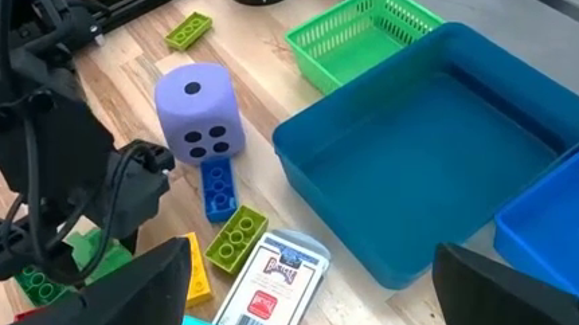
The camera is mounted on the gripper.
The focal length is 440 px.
Moving at the same steady speed straight from the camera, which could the gripper reach last, the green brick at 195,24 or the studded plastic brick at 231,247? the green brick
If you were aiming the camera, would you swing it left or right to put the green brick at 195,24 dead centre? left
Would pulling the purple die at 195,94 to the left bring it closer to the centre of the photo? no
With view-space z negative in front of the camera, would the studded plastic brick at 231,247 or the green brick at 195,24 have a z of smaller magnitude? Answer the green brick at 195,24 or the studded plastic brick at 231,247. the studded plastic brick
